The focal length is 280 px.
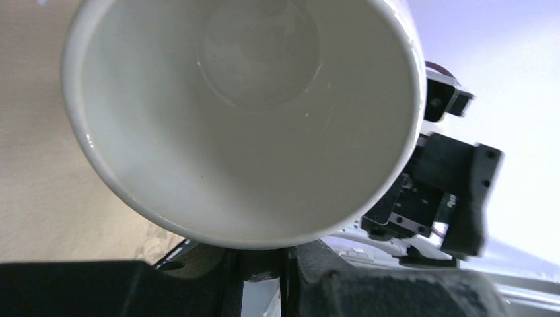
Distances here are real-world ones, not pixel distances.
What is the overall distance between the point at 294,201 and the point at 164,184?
0.044 meters

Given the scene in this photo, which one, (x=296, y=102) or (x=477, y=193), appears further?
(x=477, y=193)

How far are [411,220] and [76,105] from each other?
27.4 centimetres

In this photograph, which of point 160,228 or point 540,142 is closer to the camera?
point 160,228

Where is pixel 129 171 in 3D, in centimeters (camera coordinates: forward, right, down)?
(8.0, -4.4, 0.3)

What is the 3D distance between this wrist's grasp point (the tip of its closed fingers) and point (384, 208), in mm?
151

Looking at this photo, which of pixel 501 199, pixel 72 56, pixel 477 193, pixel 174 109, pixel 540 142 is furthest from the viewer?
pixel 501 199

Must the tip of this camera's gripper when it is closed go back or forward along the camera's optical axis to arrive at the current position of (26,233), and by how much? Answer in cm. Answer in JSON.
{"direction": "forward", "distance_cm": 2.6}

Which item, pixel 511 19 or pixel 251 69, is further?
pixel 511 19

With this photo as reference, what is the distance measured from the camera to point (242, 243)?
86 millimetres

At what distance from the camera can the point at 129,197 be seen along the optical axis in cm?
7.6

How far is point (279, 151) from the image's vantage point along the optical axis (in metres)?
0.117

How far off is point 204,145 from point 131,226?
0.198 m

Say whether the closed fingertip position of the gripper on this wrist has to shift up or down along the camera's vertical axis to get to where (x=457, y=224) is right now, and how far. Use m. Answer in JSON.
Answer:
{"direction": "down", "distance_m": 0.023}

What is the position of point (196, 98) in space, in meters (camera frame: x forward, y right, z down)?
(0.121, -0.037, -0.027)

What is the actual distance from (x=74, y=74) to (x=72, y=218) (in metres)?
0.186

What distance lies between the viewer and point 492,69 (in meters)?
0.718

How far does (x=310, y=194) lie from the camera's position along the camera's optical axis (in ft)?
0.329

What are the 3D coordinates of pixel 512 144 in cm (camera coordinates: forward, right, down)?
(76.3, 62.1, -4.6)

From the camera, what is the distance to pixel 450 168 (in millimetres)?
263

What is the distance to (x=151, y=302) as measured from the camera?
3.6cm

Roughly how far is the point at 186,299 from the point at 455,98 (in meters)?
0.304

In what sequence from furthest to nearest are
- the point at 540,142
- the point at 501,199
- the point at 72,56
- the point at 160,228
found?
the point at 501,199
the point at 540,142
the point at 160,228
the point at 72,56

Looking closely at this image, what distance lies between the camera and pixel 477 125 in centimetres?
76.5

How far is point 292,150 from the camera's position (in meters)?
0.116

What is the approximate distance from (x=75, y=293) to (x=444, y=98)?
12.22 inches

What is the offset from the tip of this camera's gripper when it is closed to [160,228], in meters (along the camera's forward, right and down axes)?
(0.160, -0.127, 0.049)
